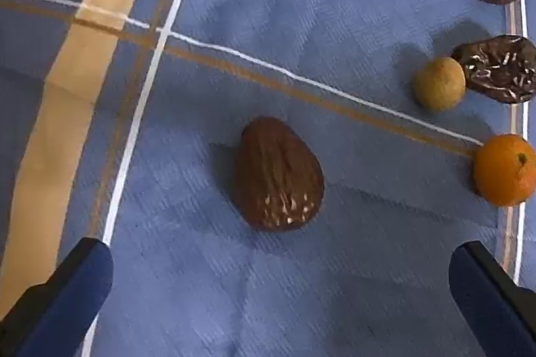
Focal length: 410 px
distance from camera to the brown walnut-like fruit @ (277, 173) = 15cm
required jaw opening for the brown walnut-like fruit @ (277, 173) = 3cm
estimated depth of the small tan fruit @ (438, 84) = 18cm
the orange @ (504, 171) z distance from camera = 17cm
